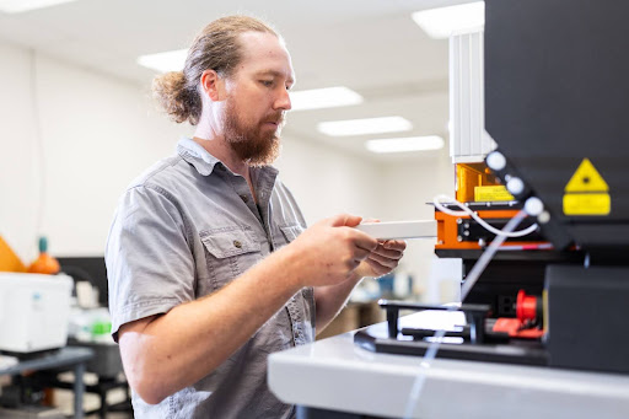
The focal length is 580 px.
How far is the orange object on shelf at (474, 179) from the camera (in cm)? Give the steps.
Edges: (454, 184), (500, 184)
Actual size ≈ 5.6 cm
Size in the image = 500 − 454 = 46 px
Depth = focal length × actual size / size in the image = 580 × 5.6 / 46 = 70.6 cm
